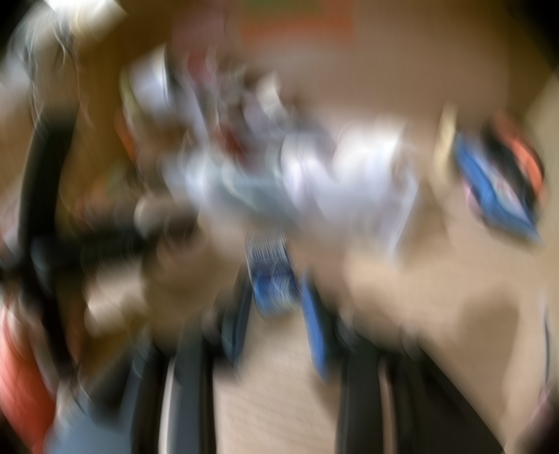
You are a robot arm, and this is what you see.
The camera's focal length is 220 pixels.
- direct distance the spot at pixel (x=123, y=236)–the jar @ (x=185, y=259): 8.2 cm
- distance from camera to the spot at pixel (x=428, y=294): 14.7 cm
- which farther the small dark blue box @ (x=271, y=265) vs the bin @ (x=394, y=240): the bin
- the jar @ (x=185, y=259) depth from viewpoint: 17.7 cm
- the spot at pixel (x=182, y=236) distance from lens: 16.0 cm
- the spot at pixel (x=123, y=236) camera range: 9.7 cm
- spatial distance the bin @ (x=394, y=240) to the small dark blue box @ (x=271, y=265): 11.2 cm
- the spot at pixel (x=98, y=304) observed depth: 16.7 cm
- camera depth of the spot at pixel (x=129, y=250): 10.0 cm
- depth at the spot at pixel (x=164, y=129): 28.4 cm
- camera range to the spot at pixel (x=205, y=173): 19.3 cm
